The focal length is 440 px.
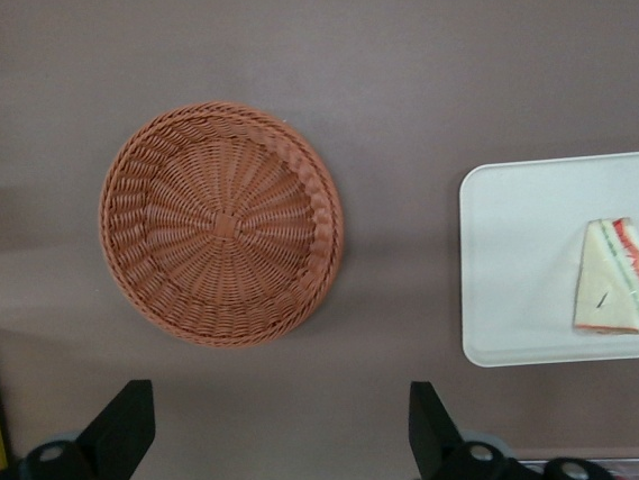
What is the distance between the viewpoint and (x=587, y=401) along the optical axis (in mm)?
585

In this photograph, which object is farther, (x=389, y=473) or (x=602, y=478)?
(x=389, y=473)

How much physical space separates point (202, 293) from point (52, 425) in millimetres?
321

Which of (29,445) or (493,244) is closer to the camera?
(493,244)

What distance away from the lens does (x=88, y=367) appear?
613mm

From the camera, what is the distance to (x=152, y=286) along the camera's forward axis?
55.6cm

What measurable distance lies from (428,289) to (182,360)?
351mm

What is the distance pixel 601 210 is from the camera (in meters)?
0.54

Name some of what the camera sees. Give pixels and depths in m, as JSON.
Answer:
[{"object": "tray", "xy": [516, 253], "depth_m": 0.552}]

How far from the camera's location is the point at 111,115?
54.7 cm

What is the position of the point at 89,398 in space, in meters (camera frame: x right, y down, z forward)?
(-0.334, 0.230, 0.622)

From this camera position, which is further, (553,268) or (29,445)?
(29,445)

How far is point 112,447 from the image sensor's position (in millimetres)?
117

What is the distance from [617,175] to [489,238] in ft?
0.55

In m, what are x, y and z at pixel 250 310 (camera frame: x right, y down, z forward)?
(-0.089, 0.092, 0.565)

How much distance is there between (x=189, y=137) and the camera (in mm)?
524

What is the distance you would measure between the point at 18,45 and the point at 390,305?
569 millimetres

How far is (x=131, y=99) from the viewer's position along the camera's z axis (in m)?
0.54
